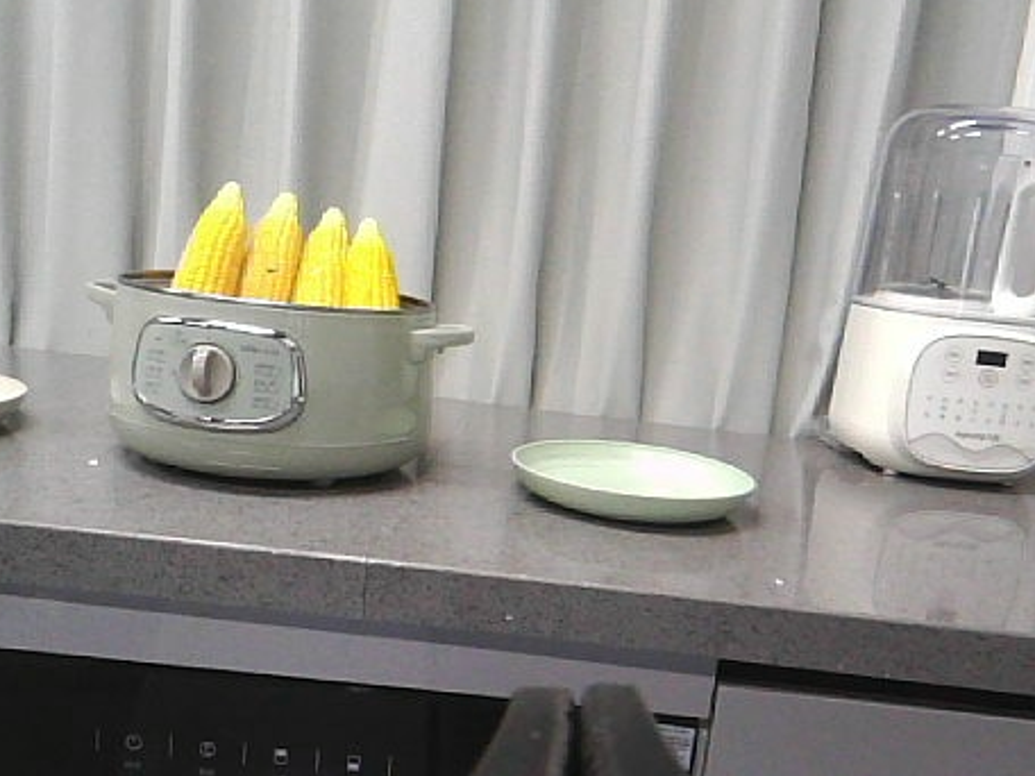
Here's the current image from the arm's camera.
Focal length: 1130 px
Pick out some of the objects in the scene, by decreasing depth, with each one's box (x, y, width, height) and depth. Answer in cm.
- yellow corn cob: [293, 209, 57, 97]; 95.2 cm
- yellow corn cob: [238, 193, 66, 109]; 94.8 cm
- white plate: [513, 440, 243, 84]; 94.5 cm
- yellow corn cob: [343, 218, 56, 91]; 91.9 cm
- yellow corn cob: [172, 182, 75, 113]; 90.3 cm
- gray cooking pot: [86, 272, 388, 207]; 77.0 cm

